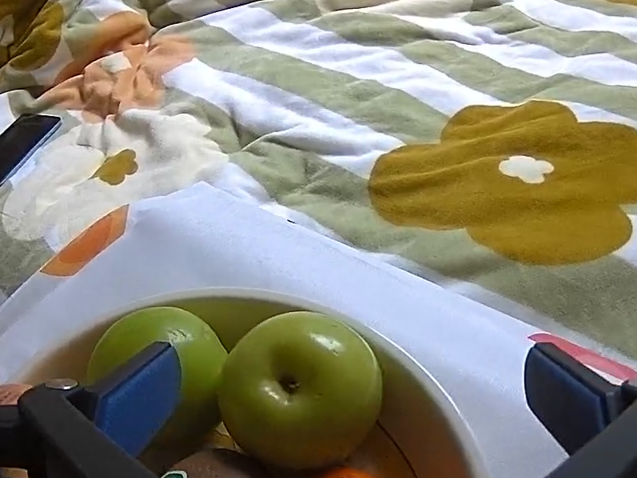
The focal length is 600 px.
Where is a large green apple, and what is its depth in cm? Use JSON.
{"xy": [302, 375], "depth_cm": 17.3}
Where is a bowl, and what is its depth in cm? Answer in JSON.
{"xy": [422, 451], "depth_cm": 18.5}
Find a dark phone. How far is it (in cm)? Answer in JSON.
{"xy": [26, 134], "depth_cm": 70.8}
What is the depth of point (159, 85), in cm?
76.3
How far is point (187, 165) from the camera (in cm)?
62.6
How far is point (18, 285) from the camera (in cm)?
52.4
